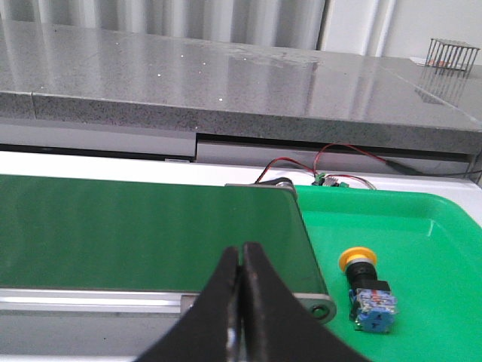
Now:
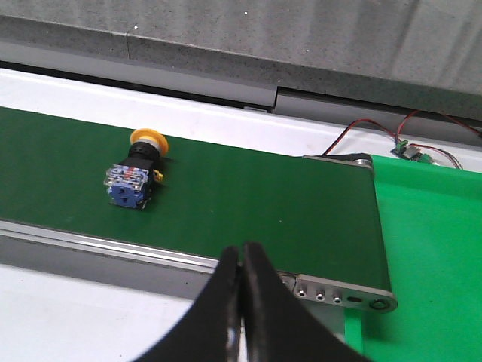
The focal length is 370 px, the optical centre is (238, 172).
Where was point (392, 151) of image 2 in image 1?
[312, 184]
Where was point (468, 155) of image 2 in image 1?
[381, 182]
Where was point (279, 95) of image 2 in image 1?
[199, 143]
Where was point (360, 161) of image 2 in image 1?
[281, 184]
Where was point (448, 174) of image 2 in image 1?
[365, 194]
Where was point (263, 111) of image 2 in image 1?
[185, 161]
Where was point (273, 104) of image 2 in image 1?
[194, 153]
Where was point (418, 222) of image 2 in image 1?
[347, 242]
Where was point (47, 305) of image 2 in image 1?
out of view
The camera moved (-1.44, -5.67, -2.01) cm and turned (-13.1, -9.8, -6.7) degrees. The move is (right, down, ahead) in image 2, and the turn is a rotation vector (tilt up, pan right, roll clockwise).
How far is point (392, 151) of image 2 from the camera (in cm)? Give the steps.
In image 1: (312, 184)
Lens distortion: small
With the camera's turn undone = (312, 184) rotated by (13.1, 9.8, 6.7) degrees = (386, 110)
Shift in y = 110 − 151 = -41 px
Pixels from centre = 110 − 172 = -62 px
Depth = (focal length × move down − pixels from centre × move ahead) ÷ shift = (370 × (-5.67) − (-62) × (-2.01)) ÷ (-41) = (-2097.9 − 124.62) ÷ (-41) = -2222.52 ÷ (-41) = 54.2 cm
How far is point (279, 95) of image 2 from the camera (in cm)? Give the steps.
In image 1: (199, 143)
Lens distortion: small
With the camera's turn undone = (199, 143) rotated by (13.1, 9.8, 6.7) degrees = (271, 54)
Shift in y = 54 − 95 = -41 px
Pixels from centre = 54 − 172 = -118 px
Depth = (focal length × move down − pixels from centre × move ahead) ÷ shift = (370 × (-5.67) − (-118) × (-2.01)) ÷ (-41) = (-2097.9 − 237.18) ÷ (-41) = -2335.08 ÷ (-41) = 57.0 cm
